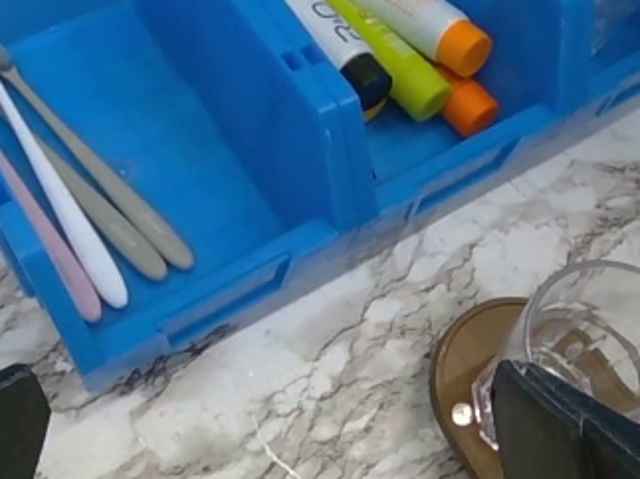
Question: How far from the camera would you say point (623, 458) is?
Answer: 94 mm

Question: Compared to point (20, 414), how much farther from the lens is point (381, 228)?
Answer: 284 mm

Question: From this vantage point, how far off is point (292, 270)?
Answer: 387 mm

Question: From where this photo was taken, how far away is point (446, 367)?
Answer: 397 mm

Question: What depth would a depth sensor at the camera report for point (183, 80)?
Answer: 472 mm

Question: Please tell me the depth of point (107, 278) as seen from the camera.
Answer: 404 mm

